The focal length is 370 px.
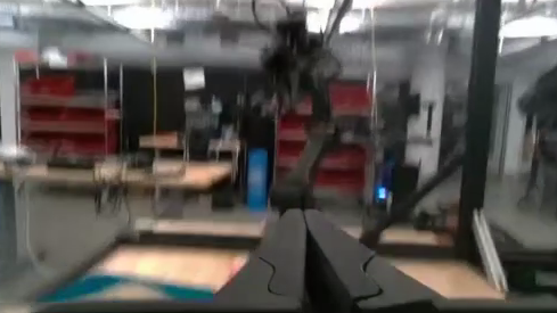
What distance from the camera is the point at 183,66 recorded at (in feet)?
16.716

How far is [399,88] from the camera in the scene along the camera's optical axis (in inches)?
181.99

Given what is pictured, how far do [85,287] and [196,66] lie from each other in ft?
16.178

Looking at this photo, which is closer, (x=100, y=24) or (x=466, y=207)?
(x=466, y=207)

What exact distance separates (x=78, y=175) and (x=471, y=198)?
6.664 ft

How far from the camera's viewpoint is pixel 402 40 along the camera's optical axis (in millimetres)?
4568

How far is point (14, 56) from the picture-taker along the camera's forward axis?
16.130ft

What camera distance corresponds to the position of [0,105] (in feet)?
16.265

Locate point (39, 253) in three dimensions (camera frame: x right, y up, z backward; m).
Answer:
(-1.969, -0.797, -2.947)

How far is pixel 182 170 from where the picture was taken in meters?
2.340

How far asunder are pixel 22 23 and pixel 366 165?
4.929m

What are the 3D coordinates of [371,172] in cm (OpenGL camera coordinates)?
(112.8, -19.5, -448.6)

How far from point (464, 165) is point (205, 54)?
4.756m

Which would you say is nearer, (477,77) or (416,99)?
(477,77)

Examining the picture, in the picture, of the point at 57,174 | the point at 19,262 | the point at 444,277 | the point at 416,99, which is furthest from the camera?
the point at 416,99

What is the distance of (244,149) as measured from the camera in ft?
15.691

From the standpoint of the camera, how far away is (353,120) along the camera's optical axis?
15.049 ft

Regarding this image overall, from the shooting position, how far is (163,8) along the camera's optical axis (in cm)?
496.8

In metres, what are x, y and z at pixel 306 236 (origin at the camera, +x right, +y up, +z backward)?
(0.007, -0.019, -0.087)

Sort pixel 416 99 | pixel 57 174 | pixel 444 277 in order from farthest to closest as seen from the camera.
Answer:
pixel 416 99, pixel 57 174, pixel 444 277

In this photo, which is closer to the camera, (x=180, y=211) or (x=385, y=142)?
(x=180, y=211)

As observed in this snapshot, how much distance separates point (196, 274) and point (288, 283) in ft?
2.142

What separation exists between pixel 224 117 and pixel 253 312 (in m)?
5.155
